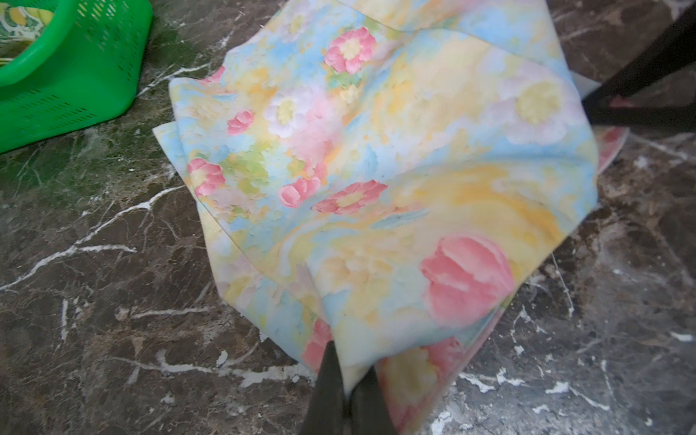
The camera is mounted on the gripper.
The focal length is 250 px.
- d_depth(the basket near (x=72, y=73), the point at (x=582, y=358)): 9 centimeters
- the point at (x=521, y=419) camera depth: 15 centimeters
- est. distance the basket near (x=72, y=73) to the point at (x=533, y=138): 41 centimeters
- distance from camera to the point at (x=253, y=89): 26 centimeters
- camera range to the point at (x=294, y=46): 26 centimeters
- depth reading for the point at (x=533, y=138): 14 centimeters
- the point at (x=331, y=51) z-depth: 24 centimeters
